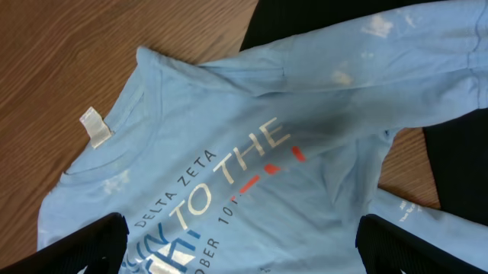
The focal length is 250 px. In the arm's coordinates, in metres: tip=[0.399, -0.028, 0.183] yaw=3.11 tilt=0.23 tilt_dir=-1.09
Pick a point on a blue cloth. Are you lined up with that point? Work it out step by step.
Blue cloth: pixel (260, 129)
Where the gripper would land: (262, 128)
Gap right in the image ≈ -0.002 m
Gap up in the image ≈ -0.001 m
Image right, in the arm's axes = (cos(yaw), sin(yaw)) = (cos(3.11), sin(3.11)) = (-1.000, 0.032)
Image up, in the arm's axes = (-sin(yaw), cos(yaw)) = (-0.032, -1.000)
Move = gap right × image right + gap up × image up = -0.002 × (-1.000, 0.032) + (-0.001) × (-0.032, -1.000) = (0.002, 0.001) m
Goal = tip + move = (0.399, -0.028) + (0.002, 0.001) = (0.401, -0.027) m
Length of the move = √(0.002² + 0.001²) = 0.002 m
Lined up (within 0.02 m)? 0.002 < 0.02, so yes
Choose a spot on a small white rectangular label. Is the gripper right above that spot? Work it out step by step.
Small white rectangular label: pixel (97, 129)
Where the gripper would land: (262, 128)
Gap right in the image ≈ -0.206 m
Gap up in the image ≈ -0.007 m
Image right, in the arm's axes = (cos(yaw), sin(yaw)) = (cos(3.11), sin(3.11)) = (-1.000, 0.032)
Image up, in the arm's axes = (-sin(yaw), cos(yaw)) = (-0.032, -1.000)
Move = gap right × image right + gap up × image up = -0.206 × (-1.000, 0.032) + (-0.007) × (-0.032, -1.000) = (0.206, 0.000) m
Goal = tip + move = (0.399, -0.028) + (0.206, 0.000) = (0.605, -0.028) m
Length of the move = √(0.206² + 0.000²) = 0.206 m
Lined up (within 0.02 m)? 0.206 ≥ 0.02, so no
